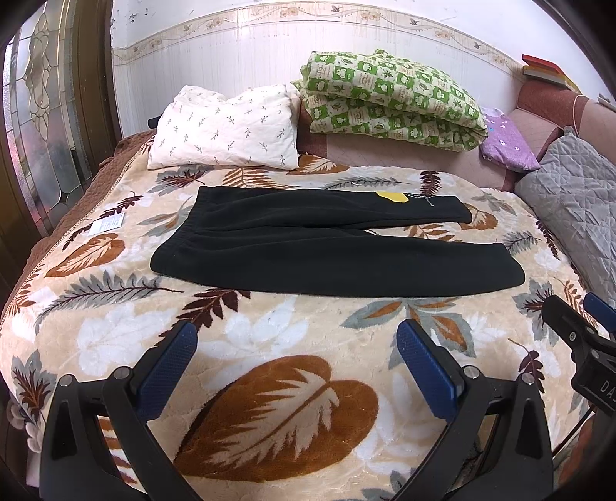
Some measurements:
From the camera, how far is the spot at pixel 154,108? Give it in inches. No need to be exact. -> Roughly 31 in
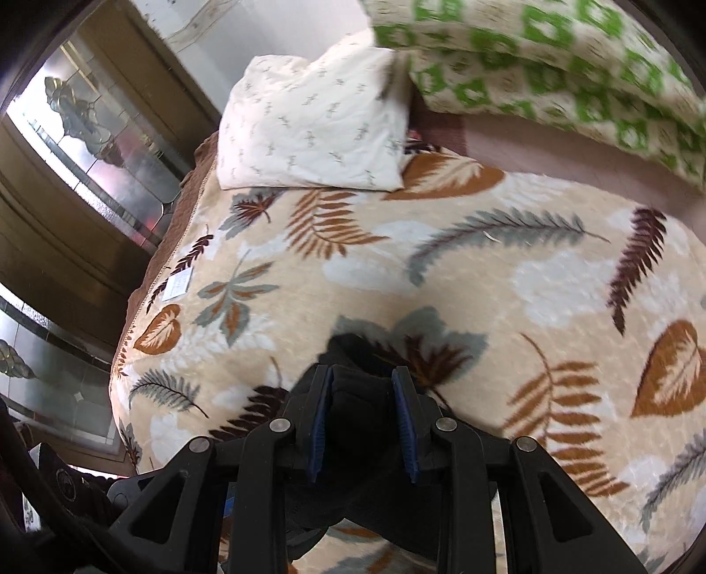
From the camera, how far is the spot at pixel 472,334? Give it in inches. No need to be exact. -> Roughly 9 in
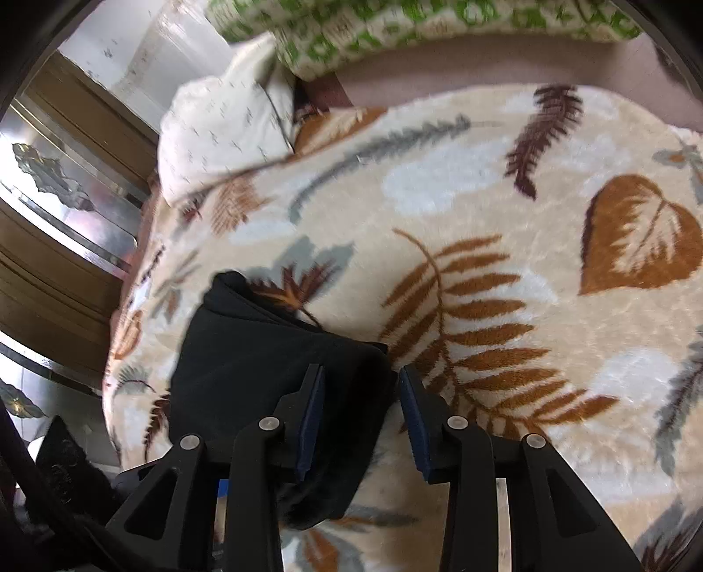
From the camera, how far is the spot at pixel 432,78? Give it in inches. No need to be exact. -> Roughly 10 in
